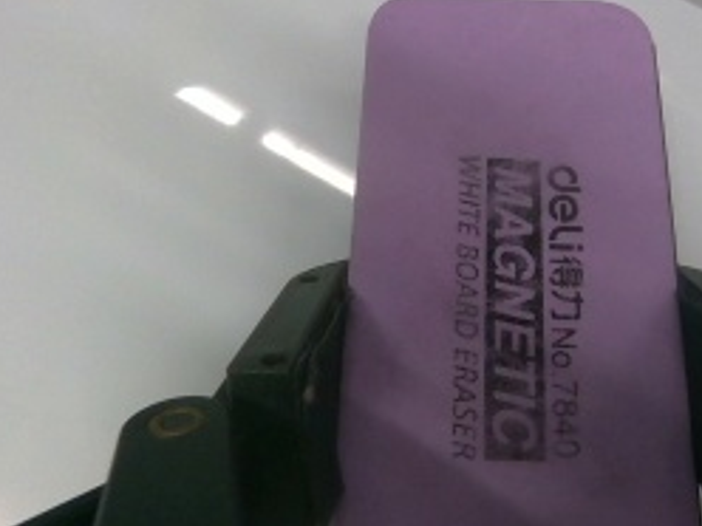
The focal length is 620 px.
Please identify which of point x=52, y=400 and the purple magnetic whiteboard eraser at x=513, y=323 is nearest the camera. Answer: purple magnetic whiteboard eraser at x=513, y=323
Give me the depth of point x=349, y=32. Give it in centimetres. Answer: 14.1
Tell me the distance from the viewpoint to point x=635, y=205. Give it in centimetres. Answer: 8.1
how far away is the purple magnetic whiteboard eraser at x=513, y=323 from point x=52, y=400
Give it in centimetres. Answer: 8.6
Tell me whether point x=389, y=434 is closer to the camera than point x=261, y=250. Answer: Yes
camera to point x=247, y=173 distance pls
Give it in centimetres. Answer: 13.1
How far off is point x=120, y=9 from whoever took this picture? Give it in centimetres. Answer: 14.6
